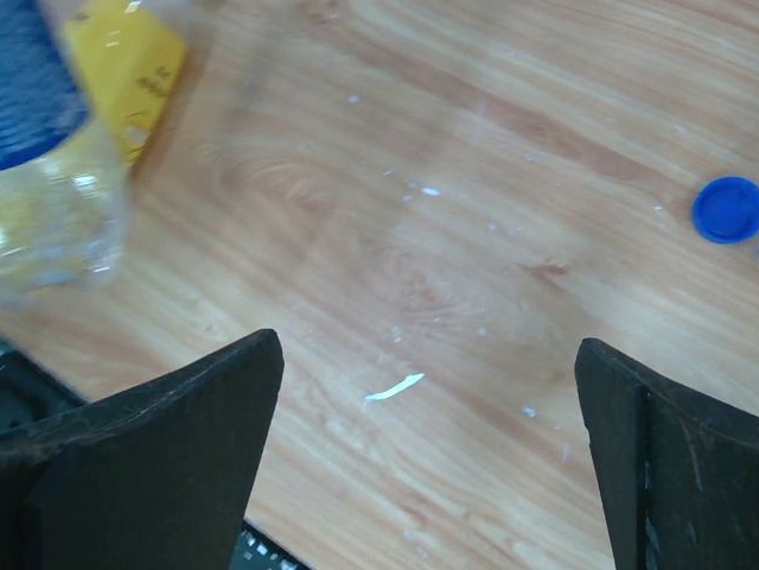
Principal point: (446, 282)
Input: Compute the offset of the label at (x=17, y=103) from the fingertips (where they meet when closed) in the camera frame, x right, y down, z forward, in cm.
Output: (-12.4, -7.2, 0.3)
